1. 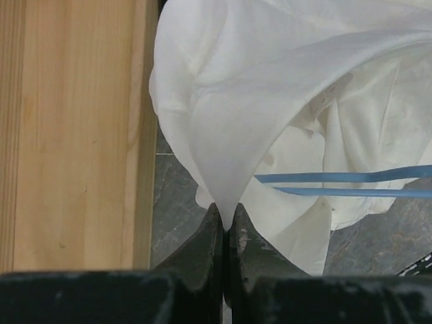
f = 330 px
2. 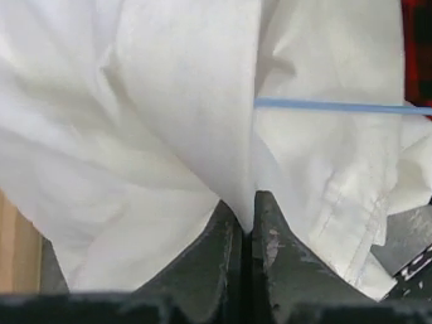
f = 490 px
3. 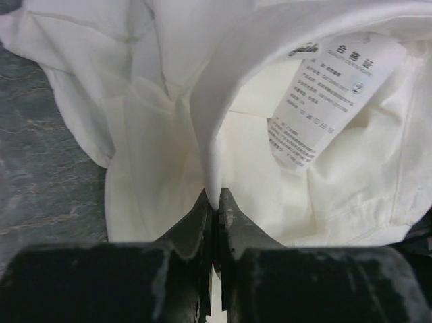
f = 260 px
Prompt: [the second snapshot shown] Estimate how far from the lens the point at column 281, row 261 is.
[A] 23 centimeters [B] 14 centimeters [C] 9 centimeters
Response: C

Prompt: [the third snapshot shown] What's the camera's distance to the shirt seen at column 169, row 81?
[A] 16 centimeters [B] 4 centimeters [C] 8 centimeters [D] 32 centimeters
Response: A

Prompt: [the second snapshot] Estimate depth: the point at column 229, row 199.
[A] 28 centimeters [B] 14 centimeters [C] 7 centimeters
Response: B

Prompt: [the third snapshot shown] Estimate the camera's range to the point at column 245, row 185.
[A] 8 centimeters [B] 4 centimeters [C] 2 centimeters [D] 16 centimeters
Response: D

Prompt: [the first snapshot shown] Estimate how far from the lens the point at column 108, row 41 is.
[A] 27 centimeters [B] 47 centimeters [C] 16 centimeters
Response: B

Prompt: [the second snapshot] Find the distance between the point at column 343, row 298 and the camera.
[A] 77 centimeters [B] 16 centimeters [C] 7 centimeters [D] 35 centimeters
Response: C

